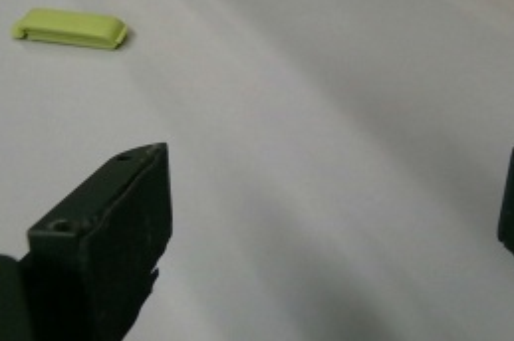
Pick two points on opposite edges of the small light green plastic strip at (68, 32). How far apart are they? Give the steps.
Actual size ≈ 1.6 cm
Edges: (67, 44), (71, 13)
Size in the image = √((71 − 67)² + (44 − 13)²) = 31 px
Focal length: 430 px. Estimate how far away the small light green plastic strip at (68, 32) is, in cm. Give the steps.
Depth = focal length × actual size ÷ size in the image = 430 × 1.6 ÷ 31 = 22.2 cm
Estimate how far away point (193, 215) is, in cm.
15.8
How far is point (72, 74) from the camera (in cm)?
20.8
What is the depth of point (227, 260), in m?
0.147
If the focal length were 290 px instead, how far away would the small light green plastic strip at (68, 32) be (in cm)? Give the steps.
Depth = focal length × actual size ÷ size in the image = 290 × 1.6 ÷ 31 = 15.0 cm
